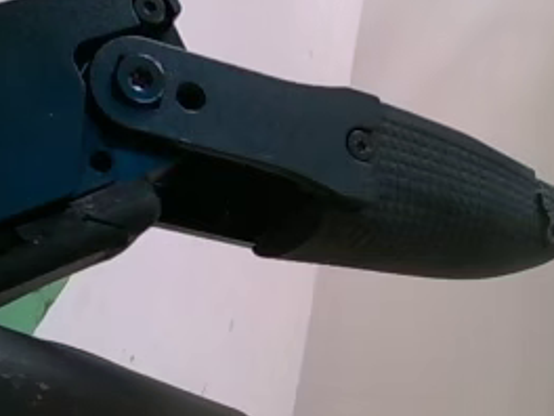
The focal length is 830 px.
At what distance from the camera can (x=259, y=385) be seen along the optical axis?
1.902ft

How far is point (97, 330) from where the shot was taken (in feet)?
1.13

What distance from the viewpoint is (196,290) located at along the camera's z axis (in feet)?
1.48

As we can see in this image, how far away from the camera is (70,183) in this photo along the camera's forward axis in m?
0.08

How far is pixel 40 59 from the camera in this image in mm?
85

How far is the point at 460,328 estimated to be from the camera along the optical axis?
0.70 m

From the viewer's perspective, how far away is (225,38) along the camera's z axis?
1.515 feet

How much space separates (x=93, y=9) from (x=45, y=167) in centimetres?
1.9

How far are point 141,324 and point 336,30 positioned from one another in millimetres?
407

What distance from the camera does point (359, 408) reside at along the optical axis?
0.69 m

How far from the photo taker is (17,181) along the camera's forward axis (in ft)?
0.27

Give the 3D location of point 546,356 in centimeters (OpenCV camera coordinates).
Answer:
(21.7, 12.1, 69.3)

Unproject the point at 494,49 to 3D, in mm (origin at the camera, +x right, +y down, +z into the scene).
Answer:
(208, -154, 826)

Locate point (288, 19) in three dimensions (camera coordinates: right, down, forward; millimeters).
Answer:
(7, -131, 580)
